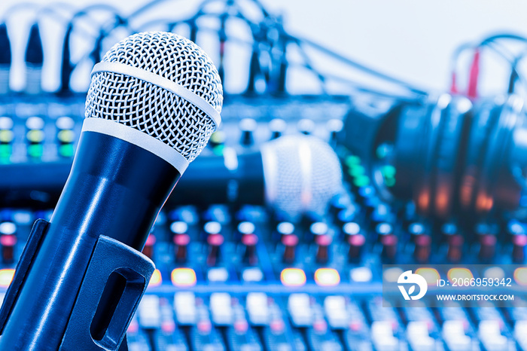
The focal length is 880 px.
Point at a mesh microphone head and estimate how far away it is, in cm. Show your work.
Position in the image: (156, 98)
Endpoints: (102, 62), (218, 113)
Apparent size = √((218 − 102)² + (113 − 62)²) = 127 px
Actual size ≈ 5.0 cm
Distance from the camera = focal length × actual size ÷ apparent size = 880 × 5.0 ÷ 127 = 34.6 cm
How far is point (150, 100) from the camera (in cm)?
34.2
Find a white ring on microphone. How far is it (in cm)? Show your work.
Position in the image: (161, 84)
Endpoints: (101, 62), (220, 116)
Apparent size = √((220 − 101)² + (116 − 62)²) = 131 px
Actual size ≈ 5.1 cm
Distance from the camera = focal length × actual size ÷ apparent size = 880 × 5.1 ÷ 131 = 34.3 cm
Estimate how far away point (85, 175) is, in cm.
34.7
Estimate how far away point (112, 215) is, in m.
0.344
